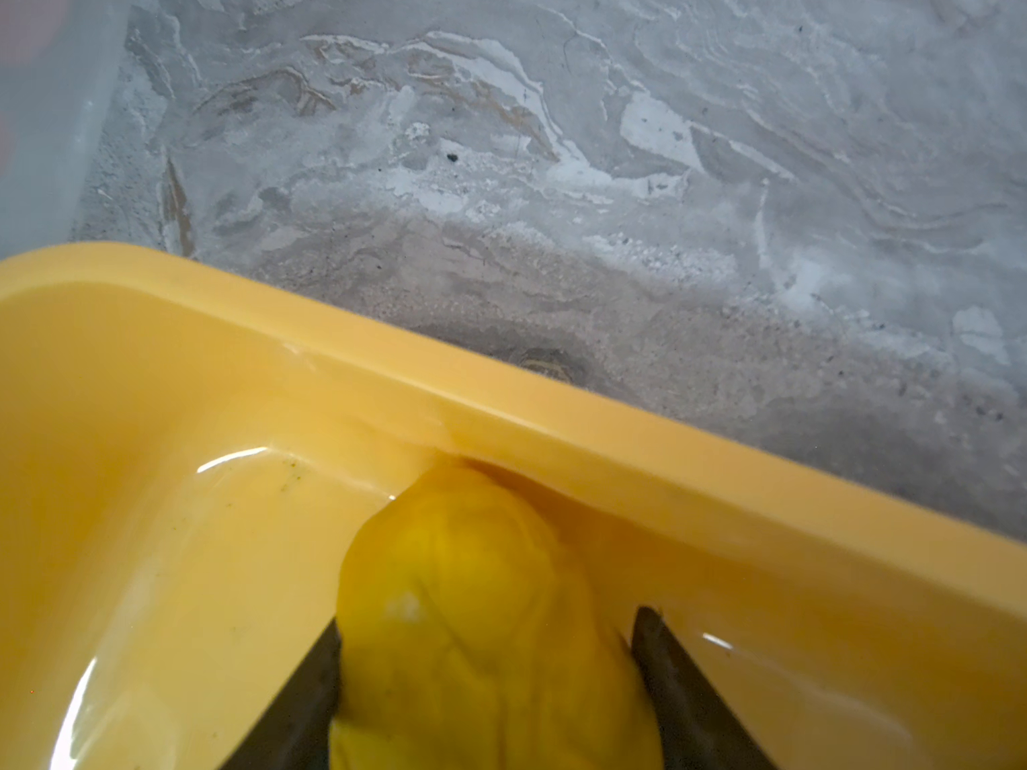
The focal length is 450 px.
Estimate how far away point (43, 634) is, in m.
0.126
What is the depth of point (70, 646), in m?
0.129
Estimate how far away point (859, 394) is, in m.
0.125
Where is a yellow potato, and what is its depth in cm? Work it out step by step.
Position in the image: (473, 575)
Endpoints: (338, 625), (605, 625)
Span in pixels = 605 - 338 = 267 px
True span: about 4.4 cm
Depth = focal length * true span / span in pixels = 450 * 4.4 / 267 = 7.4 cm
